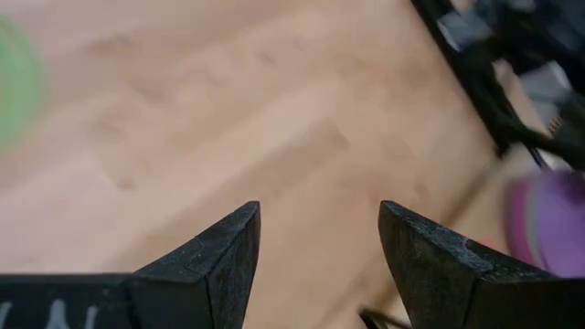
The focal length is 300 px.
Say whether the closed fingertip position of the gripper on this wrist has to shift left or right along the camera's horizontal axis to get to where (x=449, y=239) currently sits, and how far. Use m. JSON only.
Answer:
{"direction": "right", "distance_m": 0.029}

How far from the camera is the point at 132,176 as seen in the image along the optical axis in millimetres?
279

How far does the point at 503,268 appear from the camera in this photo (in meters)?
0.061

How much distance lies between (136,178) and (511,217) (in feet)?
1.571

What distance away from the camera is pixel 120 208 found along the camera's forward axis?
26.9cm

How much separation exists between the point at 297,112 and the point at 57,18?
257 mm

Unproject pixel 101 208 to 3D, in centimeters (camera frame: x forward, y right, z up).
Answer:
(26.2, -17.3, -3.7)

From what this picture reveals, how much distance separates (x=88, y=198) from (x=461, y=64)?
0.577m

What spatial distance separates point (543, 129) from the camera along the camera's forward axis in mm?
613

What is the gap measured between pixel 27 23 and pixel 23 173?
0.453 ft

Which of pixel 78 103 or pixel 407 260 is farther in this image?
pixel 78 103

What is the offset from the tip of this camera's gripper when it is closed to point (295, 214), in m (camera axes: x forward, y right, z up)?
(0.233, -0.009, -0.035)

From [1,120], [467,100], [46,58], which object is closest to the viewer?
[1,120]

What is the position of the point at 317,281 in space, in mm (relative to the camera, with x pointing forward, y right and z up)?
(337, 26, -131)

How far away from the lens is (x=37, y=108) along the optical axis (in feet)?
0.843

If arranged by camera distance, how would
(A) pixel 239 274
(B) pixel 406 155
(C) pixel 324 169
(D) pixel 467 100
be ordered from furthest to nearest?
(D) pixel 467 100 > (B) pixel 406 155 > (C) pixel 324 169 > (A) pixel 239 274

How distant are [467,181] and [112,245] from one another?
50.3 cm

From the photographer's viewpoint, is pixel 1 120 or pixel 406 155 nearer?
pixel 1 120

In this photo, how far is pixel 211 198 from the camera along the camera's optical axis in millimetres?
306

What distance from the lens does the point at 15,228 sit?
235 millimetres

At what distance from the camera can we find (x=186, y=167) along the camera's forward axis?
30.1cm

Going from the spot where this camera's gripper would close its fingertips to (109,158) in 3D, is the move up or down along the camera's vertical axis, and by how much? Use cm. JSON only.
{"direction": "up", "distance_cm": 2.7}

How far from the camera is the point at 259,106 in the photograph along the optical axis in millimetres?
351

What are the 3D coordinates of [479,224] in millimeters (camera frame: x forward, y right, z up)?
(406, 255, -79)

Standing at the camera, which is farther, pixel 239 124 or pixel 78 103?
pixel 239 124

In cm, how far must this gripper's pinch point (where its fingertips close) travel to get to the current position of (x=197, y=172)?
22.5

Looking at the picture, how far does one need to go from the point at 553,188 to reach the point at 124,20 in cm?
61.0
